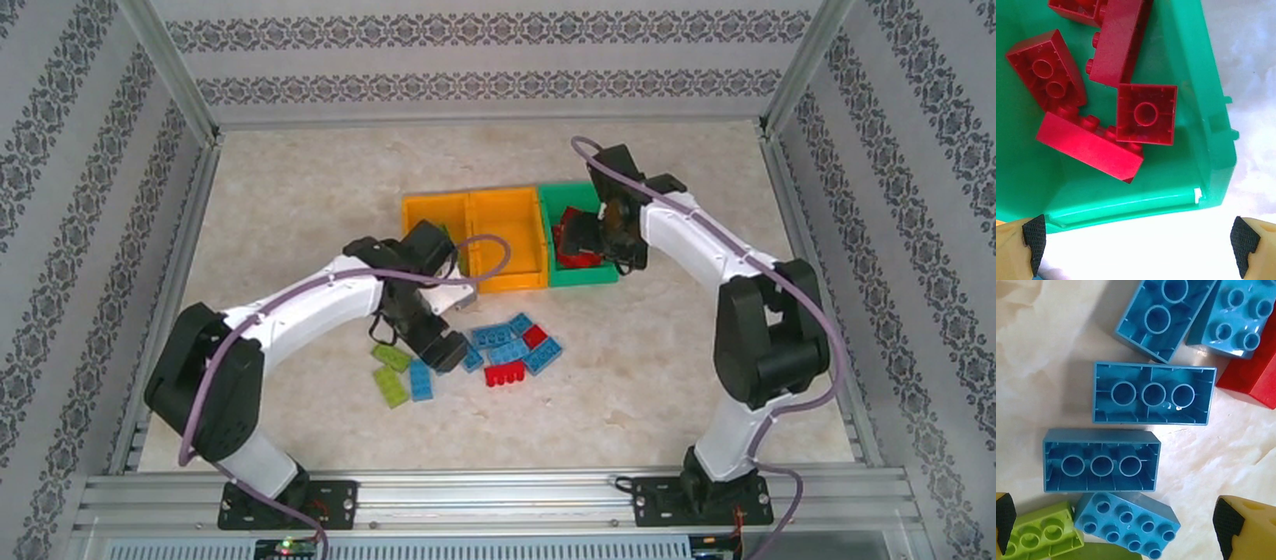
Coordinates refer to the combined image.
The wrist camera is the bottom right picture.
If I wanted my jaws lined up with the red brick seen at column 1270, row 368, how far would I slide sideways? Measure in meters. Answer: Estimate: 0.079 m to the right.
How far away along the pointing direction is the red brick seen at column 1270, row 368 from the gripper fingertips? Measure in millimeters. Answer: Still 46 mm.
